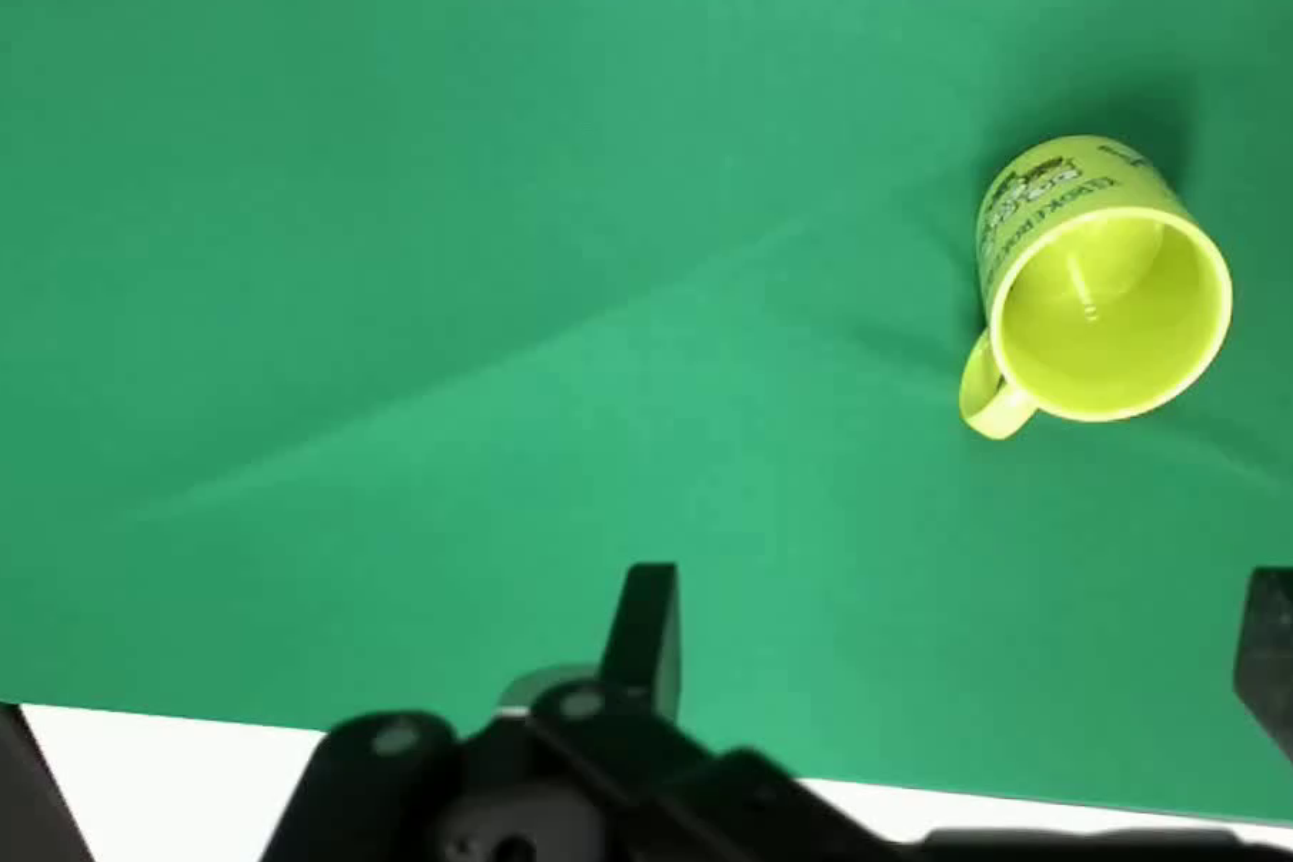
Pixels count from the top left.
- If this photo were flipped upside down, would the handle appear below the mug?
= no
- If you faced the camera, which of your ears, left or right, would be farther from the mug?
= right
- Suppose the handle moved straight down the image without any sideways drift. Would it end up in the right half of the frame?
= yes
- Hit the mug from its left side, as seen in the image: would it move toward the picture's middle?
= no
